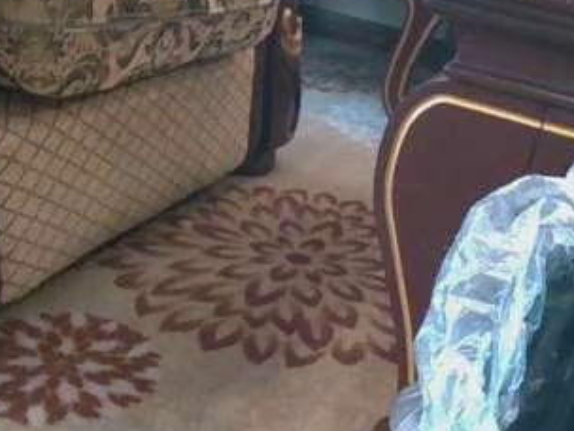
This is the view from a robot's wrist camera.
Calculate the distance from the point at column 182, row 214 to the armchair at column 119, row 4. Report lengths in cm. 49.1 centimeters
quick check: the point at column 399, row 227 or the armchair at column 119, row 4 closer to cam? The point at column 399, row 227
Roughly how far is the point at column 399, row 227 from the point at column 148, row 140 in the actual scene, in cm? 54.9 centimeters
Which is nearest the camera out of the point at column 148, row 140 and the point at column 357, row 19? The point at column 148, row 140
How far is the point at column 182, row 214 from me, looking through this camera, in cm? 129.3 centimeters
Is the point at column 405, row 227 nearer than 43 centimeters to the camera or not? No
Which of these is closer to the viewer: the point at column 133, row 25 or the point at column 337, row 195? The point at column 133, row 25
How far is it from the point at column 357, row 19 over to the point at column 405, row 227, in cm? 221.7 centimeters
